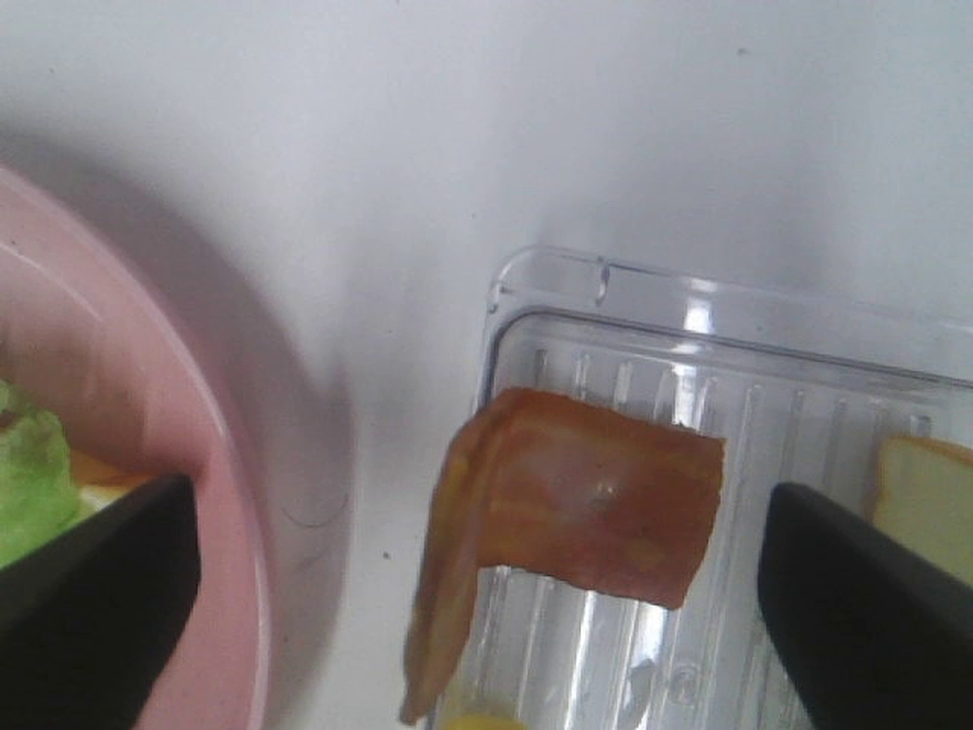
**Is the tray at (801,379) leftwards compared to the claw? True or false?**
false

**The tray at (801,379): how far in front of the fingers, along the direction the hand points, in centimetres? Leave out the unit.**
6.8

